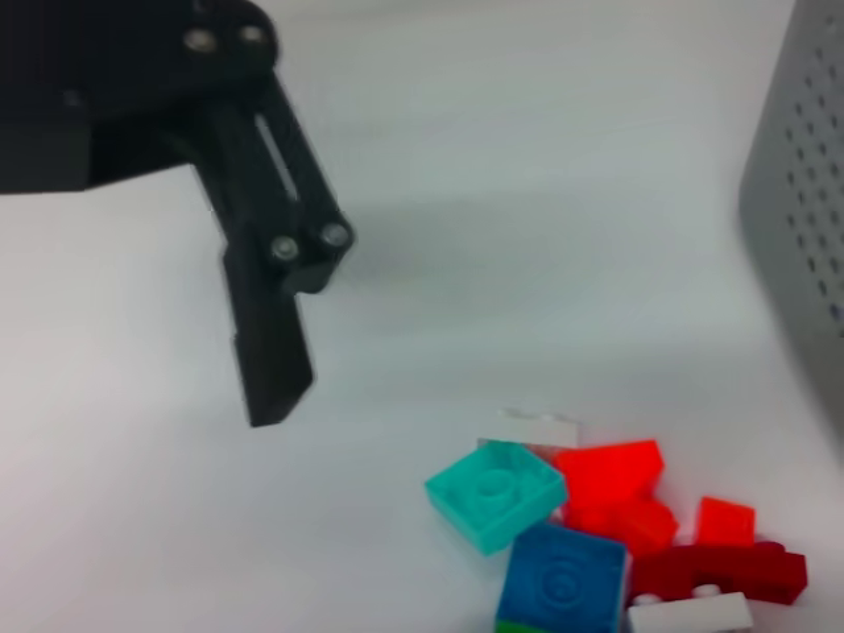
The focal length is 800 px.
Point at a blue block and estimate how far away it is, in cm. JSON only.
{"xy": [563, 583], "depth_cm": 22.7}
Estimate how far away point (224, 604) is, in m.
0.238
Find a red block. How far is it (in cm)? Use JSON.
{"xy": [725, 524], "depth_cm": 23.8}
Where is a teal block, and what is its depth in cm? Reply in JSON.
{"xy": [499, 488], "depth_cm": 24.1}
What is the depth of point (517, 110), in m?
0.383
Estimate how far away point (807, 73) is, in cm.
25.3
